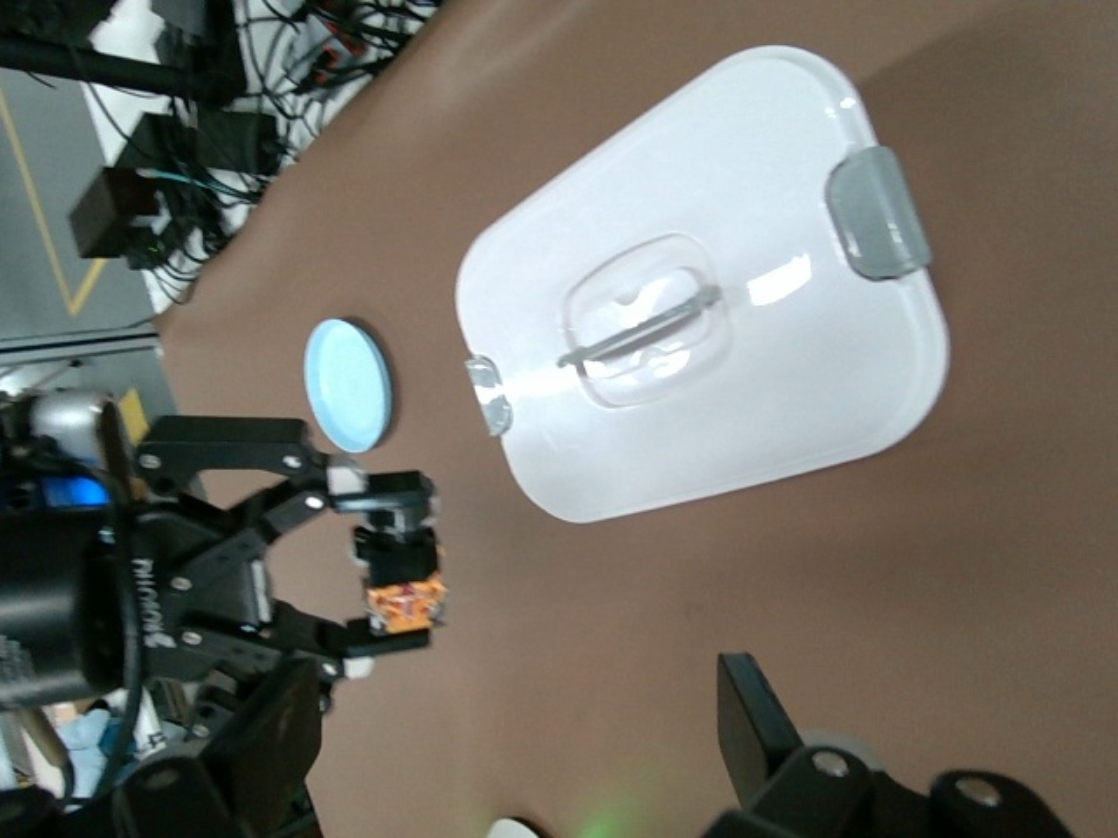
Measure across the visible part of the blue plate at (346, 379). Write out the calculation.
Physical size: about 17.9 cm
Opposite edges: (335, 320), (361, 450)
Size in pixels = sqrt((361 - 335)^2 + (450 - 320)^2) = 133 px
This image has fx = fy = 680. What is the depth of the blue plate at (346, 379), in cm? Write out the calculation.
Depth = focal length * physical size / size in pixels = 680 * 17.9 / 133 = 91.5 cm
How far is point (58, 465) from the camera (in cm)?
34.3
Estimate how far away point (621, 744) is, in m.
0.74
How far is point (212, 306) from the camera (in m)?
1.15
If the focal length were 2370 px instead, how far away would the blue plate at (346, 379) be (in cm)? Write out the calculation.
Depth = focal length * physical size / size in pixels = 2370 * 17.9 / 133 = 319.0 cm
